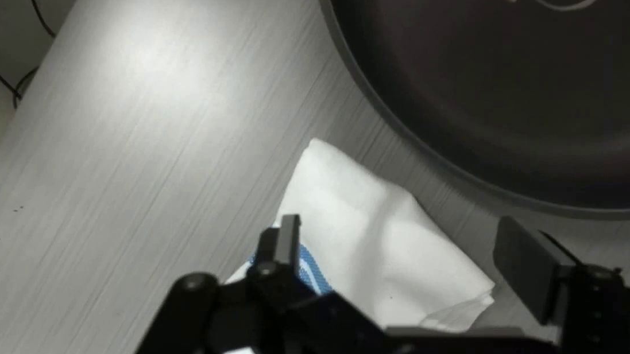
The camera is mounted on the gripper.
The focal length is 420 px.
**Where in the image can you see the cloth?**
(353, 210)

